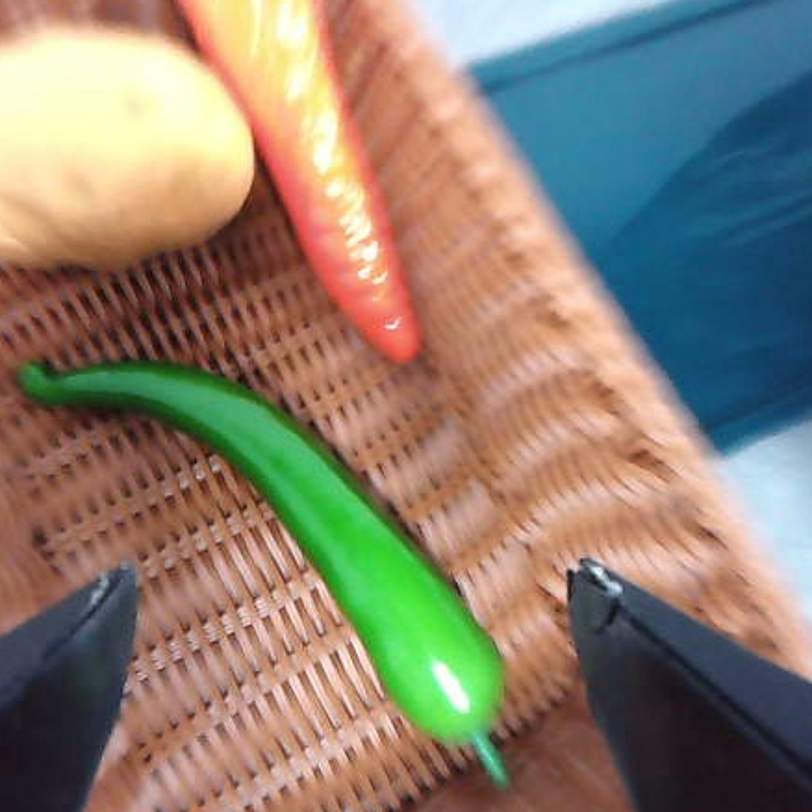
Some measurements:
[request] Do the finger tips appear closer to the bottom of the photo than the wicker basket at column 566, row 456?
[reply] Yes
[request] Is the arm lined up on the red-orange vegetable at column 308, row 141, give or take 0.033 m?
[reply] No
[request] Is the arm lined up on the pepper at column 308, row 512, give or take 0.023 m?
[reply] No
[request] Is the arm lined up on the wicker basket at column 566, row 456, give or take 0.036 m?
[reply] No
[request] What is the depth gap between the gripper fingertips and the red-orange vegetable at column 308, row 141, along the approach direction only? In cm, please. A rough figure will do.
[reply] 15 cm
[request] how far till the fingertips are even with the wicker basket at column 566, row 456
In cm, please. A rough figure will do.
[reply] 11 cm
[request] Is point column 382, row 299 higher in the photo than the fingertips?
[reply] Yes
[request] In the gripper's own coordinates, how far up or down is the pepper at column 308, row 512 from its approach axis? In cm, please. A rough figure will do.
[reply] 3 cm down
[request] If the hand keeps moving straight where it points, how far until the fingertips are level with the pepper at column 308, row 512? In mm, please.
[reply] 94 mm
